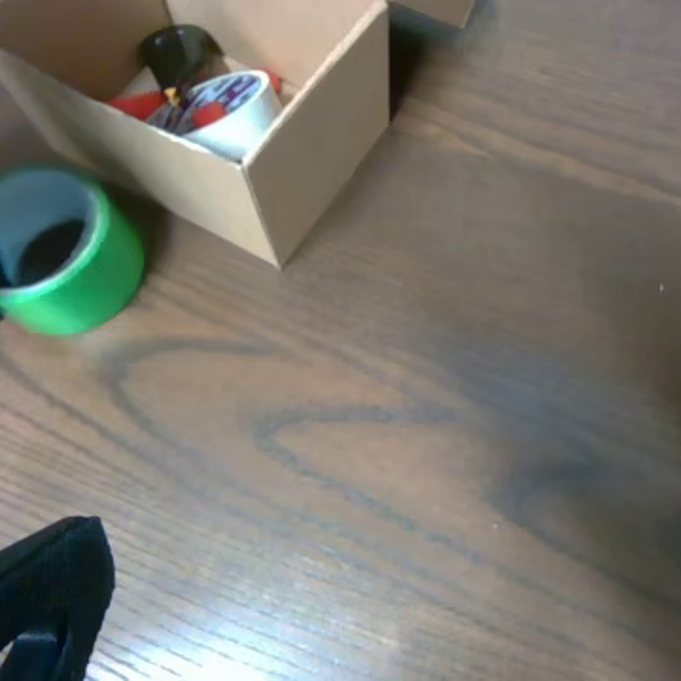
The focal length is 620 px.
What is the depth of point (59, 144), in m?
0.40
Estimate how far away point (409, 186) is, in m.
0.41
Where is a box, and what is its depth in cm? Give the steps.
Pixel: (55, 46)
Edge pixels: (40, 133), (381, 133)
Span in pixels = 381 - 40 = 341 px
True span: about 22.0 cm
Depth = focal length * true span / span in pixels = 620 * 22.0 / 341 = 40.0 cm
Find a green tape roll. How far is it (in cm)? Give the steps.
Pixel: (55, 275)
Edge pixels: (9, 314), (96, 183)
Span in pixels = sqrt((96 - 9)^2 + (314 - 183)^2) = 157 px
True span: about 8.3 cm
Depth = focal length * true span / span in pixels = 620 * 8.3 / 157 = 32.8 cm
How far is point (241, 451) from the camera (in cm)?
33.5
